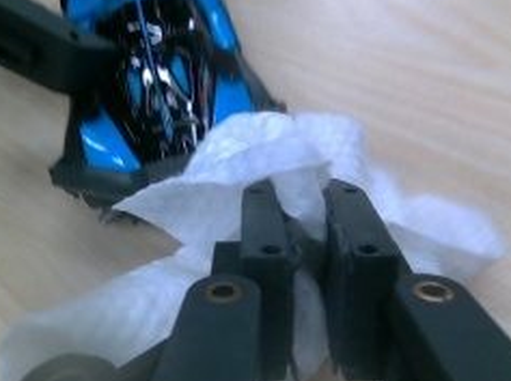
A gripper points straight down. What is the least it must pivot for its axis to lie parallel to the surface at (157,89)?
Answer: Around 80 degrees
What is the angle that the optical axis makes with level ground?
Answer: Around 55 degrees
